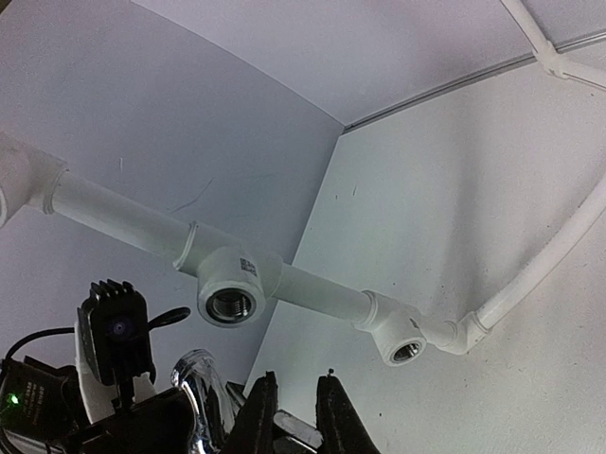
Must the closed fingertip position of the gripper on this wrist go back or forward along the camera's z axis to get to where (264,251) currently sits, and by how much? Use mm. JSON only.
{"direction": "forward", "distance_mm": 112}

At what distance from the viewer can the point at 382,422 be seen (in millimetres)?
373

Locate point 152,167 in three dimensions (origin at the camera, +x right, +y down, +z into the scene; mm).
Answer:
(-315, -131, 665)

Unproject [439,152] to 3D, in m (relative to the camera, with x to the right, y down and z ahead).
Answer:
(0.241, -0.125, 0.502)

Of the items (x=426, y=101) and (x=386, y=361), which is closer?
(x=386, y=361)

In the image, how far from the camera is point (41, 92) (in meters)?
0.53

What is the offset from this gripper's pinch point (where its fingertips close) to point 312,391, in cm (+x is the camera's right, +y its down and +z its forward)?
(2.7, 23.3, 42.5)

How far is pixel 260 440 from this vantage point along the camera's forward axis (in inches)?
2.69

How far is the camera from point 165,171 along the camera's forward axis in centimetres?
67.8

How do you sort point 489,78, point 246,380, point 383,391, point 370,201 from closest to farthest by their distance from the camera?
point 383,391, point 489,78, point 370,201, point 246,380

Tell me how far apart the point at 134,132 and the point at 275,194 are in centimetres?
36.6

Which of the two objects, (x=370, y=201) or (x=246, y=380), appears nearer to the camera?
(x=370, y=201)

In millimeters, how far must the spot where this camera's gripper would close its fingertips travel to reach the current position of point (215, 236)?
119

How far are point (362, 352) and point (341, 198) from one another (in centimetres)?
35.9

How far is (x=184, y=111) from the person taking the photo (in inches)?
27.34

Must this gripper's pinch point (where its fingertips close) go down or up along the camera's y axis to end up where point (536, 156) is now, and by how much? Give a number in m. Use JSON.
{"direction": "up", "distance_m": 0.143}

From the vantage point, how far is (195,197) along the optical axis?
2.329ft

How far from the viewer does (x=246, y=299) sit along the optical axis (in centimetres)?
17.5

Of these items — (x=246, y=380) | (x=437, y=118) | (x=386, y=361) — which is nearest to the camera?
(x=386, y=361)

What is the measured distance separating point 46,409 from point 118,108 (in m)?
0.64

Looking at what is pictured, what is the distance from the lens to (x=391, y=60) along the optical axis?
1.889ft

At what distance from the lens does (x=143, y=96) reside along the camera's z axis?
649 millimetres

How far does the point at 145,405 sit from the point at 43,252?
1.911 feet

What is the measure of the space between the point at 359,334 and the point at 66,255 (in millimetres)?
595

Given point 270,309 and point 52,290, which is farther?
point 270,309

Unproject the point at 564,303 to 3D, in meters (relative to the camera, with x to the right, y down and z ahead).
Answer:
(0.272, 0.077, 0.246)

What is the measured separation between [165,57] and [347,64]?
0.43 meters
